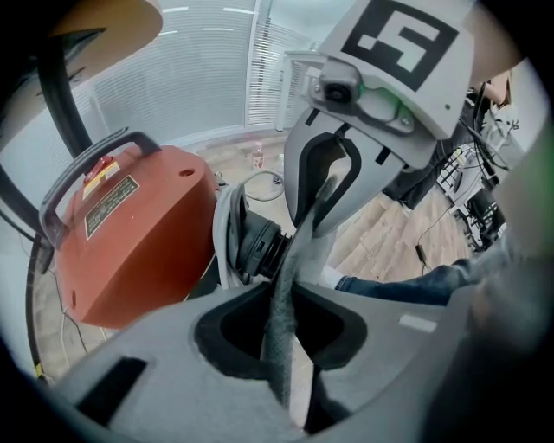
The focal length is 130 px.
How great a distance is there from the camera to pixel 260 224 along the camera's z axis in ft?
0.389

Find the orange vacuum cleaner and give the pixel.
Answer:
(139, 233)

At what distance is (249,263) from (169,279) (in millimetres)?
63

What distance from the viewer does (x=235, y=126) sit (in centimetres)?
100.7

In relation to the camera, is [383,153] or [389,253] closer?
[383,153]

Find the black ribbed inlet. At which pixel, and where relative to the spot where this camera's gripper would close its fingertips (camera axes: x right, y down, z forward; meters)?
(257, 246), offset (-0.024, -0.030, -0.001)

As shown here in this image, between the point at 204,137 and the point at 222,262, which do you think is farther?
the point at 204,137

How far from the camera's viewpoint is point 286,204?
0.661m

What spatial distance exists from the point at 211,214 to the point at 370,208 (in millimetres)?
941

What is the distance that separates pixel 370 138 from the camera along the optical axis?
7.7 centimetres

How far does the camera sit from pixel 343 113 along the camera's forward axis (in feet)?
0.264

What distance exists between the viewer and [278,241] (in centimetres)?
11.7

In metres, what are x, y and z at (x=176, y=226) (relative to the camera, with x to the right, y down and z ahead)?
(-0.065, 0.005, 0.073)

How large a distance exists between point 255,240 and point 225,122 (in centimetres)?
124.6

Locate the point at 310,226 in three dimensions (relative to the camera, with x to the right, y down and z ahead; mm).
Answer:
(32, 7, 120)

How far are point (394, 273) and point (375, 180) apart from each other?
2.505ft

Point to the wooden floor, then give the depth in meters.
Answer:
(381,233), 0.652 meters

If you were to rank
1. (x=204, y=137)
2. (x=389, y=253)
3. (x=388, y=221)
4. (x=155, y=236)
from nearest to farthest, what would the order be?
1. (x=155, y=236)
2. (x=389, y=253)
3. (x=388, y=221)
4. (x=204, y=137)

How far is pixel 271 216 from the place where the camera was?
1.999 ft

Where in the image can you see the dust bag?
(280, 346)

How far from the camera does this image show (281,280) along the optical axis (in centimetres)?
10.3
